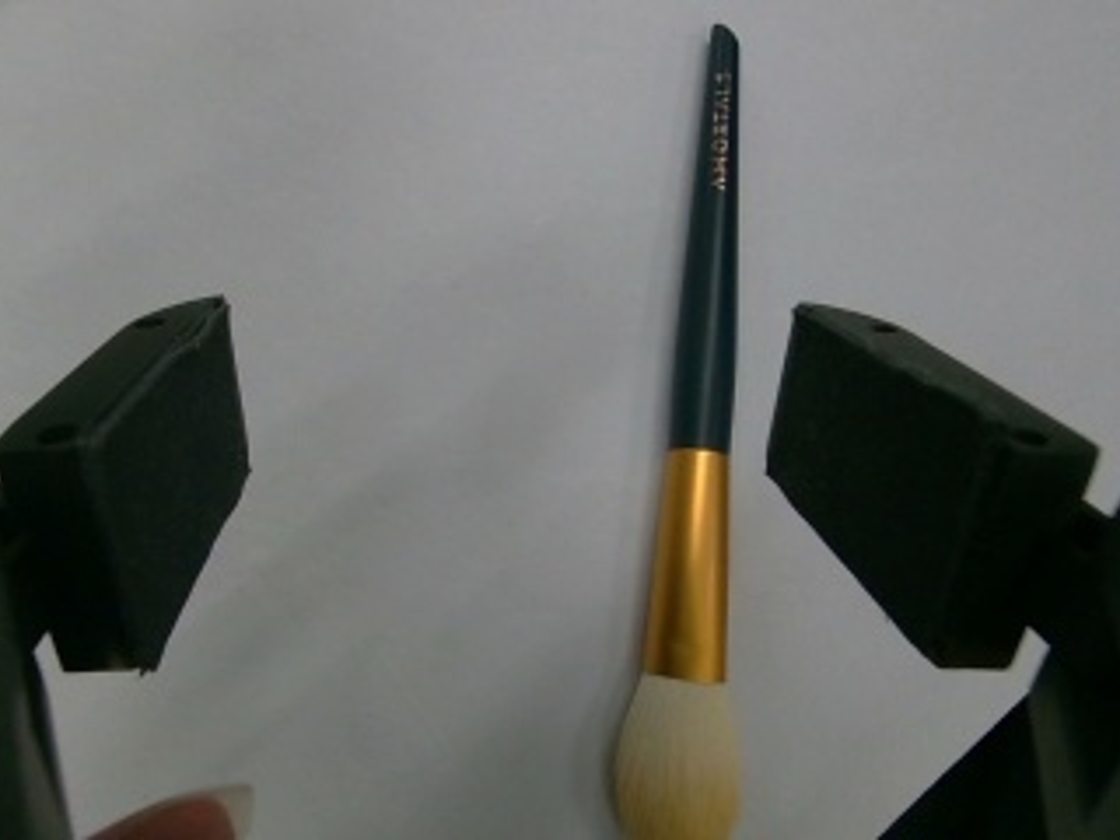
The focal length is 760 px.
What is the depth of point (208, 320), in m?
0.098
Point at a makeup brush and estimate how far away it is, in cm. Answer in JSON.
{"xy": [680, 743], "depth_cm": 15.0}
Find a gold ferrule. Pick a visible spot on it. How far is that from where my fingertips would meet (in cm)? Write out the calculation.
Where the fingertips would meet: at (499, 387), depth ≈ 10.8 cm
Gold ferrule: at (691, 572), depth ≈ 15.7 cm
Forward = object depth - fingertip depth = 15.7 - 10.8 = 4.9 cm
Right of the fingertips ≈ 4.2 cm
Down from the fingertips ≈ 3.6 cm
Total distance = √(forward² + right² + down²) = √(4.9² + 4.2² + 3.6²) = 7.4 cm
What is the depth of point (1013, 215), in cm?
18.4
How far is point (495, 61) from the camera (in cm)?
18.3
